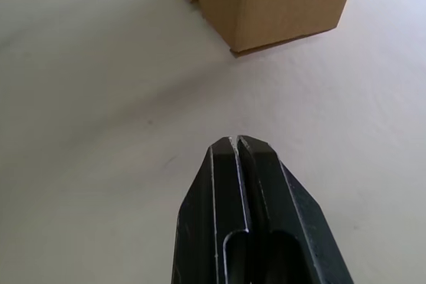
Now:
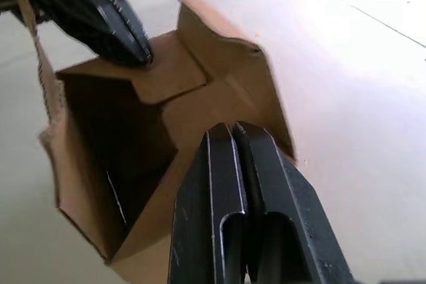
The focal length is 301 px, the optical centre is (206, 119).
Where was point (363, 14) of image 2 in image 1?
out of view
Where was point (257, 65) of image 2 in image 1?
moved
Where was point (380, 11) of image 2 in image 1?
out of view
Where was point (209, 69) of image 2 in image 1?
out of view
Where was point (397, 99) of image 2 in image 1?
out of view
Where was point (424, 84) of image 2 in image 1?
out of view
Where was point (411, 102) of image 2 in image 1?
out of view
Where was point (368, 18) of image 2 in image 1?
out of view
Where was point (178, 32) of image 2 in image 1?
out of view
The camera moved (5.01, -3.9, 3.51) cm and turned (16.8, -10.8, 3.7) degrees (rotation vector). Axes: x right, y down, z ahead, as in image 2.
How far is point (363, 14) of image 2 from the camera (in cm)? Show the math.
In image 1: out of view, so can't triangulate
Depth ≈ 25.2 cm
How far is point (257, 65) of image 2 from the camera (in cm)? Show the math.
In image 1: it moved, so can't triangulate
Depth ≈ 10.8 cm
